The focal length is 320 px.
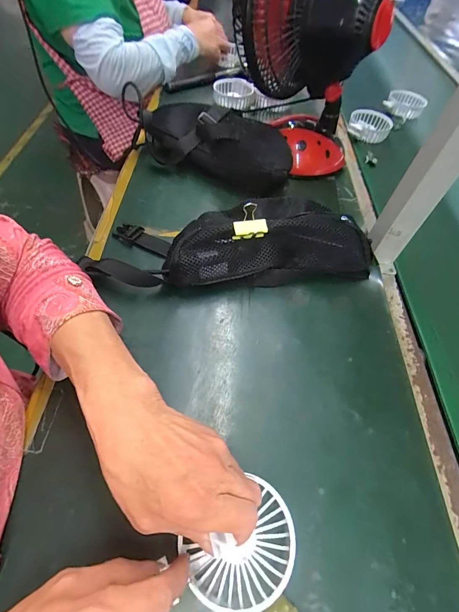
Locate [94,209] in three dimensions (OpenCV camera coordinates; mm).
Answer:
(-542, -387, 1286)

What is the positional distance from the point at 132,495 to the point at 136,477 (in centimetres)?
1.2

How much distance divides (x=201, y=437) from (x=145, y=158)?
51.2 centimetres

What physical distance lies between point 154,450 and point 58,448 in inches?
5.83

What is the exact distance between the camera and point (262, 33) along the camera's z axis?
436 mm

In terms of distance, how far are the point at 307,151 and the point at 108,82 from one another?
444 mm

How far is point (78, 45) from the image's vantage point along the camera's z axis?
2.109 ft

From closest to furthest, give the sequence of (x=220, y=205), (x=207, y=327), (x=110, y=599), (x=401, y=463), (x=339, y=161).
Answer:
(x=110, y=599)
(x=401, y=463)
(x=207, y=327)
(x=220, y=205)
(x=339, y=161)

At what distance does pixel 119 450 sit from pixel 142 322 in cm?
19.5

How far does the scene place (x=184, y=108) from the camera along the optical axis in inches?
24.05

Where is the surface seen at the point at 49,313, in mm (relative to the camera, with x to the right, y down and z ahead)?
(-154, 7, 275)

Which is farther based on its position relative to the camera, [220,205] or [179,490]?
[220,205]

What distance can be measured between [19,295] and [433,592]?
433mm

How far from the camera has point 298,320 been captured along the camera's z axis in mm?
408

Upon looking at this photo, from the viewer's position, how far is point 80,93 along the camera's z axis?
2.545ft

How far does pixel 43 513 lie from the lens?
0.276m

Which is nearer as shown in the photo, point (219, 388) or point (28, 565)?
point (28, 565)

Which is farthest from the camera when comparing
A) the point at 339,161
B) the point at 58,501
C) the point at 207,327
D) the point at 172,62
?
the point at 172,62

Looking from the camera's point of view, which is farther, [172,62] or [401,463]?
[172,62]

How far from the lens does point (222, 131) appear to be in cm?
52.6

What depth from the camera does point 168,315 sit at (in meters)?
0.402

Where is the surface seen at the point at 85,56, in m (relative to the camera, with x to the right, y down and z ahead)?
(-0.292, -0.507, 0.653)

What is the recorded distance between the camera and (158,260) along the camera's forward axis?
453 millimetres
